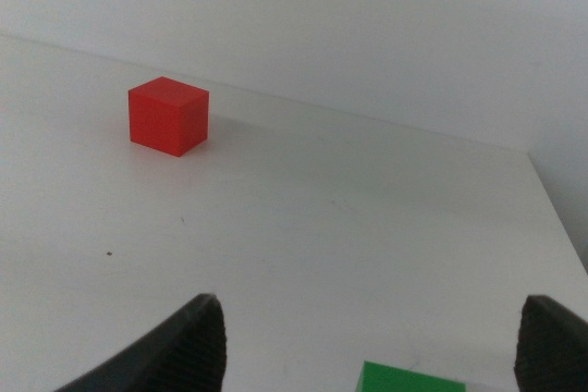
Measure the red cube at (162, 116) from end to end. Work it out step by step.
Physical size ≈ 7.1 cm
Edges: (129, 116), (208, 116)
Apparent size = 208 - 129 = 79 px
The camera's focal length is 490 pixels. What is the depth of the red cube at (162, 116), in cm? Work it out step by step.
Distance = focal length × physical size / apparent size = 490 × 7.1 / 79 = 44.0 cm
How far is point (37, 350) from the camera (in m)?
0.26
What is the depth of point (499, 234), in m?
0.46
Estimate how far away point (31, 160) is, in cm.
40.6
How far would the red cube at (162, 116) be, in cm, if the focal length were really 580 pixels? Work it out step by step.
Distance = focal length × physical size / apparent size = 580 × 7.1 / 79 = 52.1 cm
